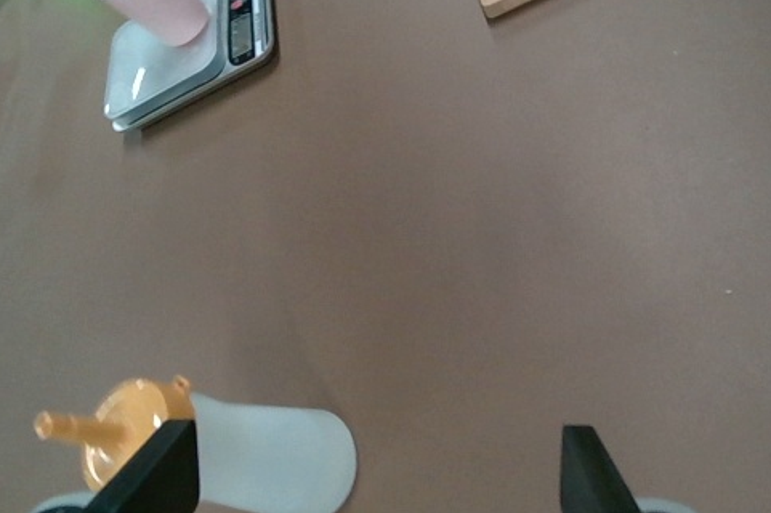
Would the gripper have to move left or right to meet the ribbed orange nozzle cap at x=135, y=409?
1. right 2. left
2
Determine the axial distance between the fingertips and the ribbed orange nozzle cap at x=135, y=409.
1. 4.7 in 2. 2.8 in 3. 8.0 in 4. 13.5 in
1
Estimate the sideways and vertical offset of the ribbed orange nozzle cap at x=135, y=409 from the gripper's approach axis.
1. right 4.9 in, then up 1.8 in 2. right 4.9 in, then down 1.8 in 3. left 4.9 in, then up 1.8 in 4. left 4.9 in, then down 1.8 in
4
